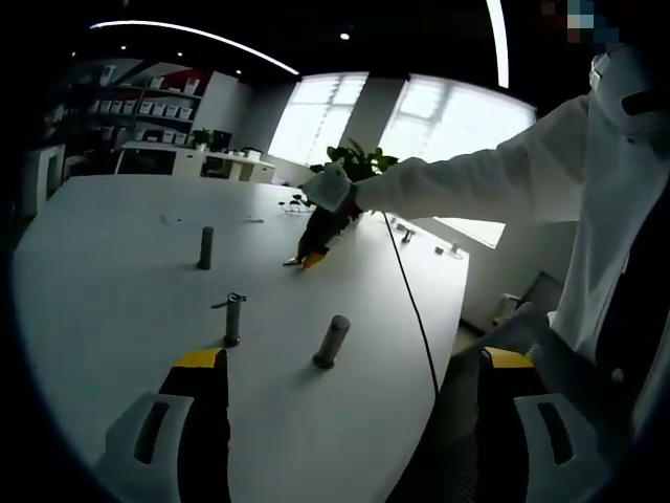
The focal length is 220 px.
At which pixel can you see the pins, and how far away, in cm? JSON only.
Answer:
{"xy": [231, 320], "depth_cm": 19.2}

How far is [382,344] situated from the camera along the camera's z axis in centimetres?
30.8

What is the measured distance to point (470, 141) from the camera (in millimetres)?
1964

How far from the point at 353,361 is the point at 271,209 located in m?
0.645

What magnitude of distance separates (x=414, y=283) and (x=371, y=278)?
0.478 feet

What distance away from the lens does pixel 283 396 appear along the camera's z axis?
176mm

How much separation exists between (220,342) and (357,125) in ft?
10.261

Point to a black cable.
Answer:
(414, 305)

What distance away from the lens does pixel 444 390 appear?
268 millimetres

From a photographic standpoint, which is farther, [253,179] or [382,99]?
[253,179]

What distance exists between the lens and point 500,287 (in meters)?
1.927

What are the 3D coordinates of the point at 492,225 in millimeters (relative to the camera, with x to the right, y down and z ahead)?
(1497, -314, 1953)

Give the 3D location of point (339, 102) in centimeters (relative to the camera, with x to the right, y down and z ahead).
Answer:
(-14.9, -243.9, 290.8)

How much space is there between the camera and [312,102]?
10.500 feet

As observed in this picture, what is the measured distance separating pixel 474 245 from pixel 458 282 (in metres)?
1.603

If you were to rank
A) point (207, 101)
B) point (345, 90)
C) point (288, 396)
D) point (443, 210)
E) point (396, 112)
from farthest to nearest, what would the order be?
point (207, 101) > point (345, 90) > point (396, 112) > point (443, 210) > point (288, 396)

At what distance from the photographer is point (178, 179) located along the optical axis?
2.253 ft

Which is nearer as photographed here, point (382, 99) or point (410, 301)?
point (410, 301)

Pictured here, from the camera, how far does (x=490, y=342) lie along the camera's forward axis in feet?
0.896
